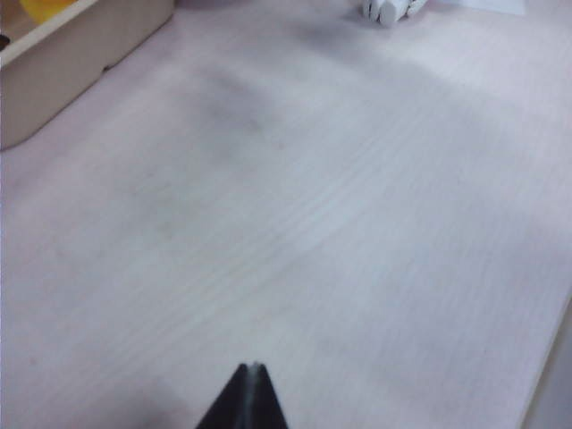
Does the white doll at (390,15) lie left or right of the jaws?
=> Easy: right.
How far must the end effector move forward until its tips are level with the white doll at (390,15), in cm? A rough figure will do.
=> 20 cm.
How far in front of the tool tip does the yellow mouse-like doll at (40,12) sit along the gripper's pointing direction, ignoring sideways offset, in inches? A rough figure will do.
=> Approximately 7 in.
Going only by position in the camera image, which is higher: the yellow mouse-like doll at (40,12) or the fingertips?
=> The yellow mouse-like doll at (40,12) is higher in the camera image.
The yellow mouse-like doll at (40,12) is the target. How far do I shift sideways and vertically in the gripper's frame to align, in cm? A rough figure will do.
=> Go 13 cm to the left and 7 cm up.
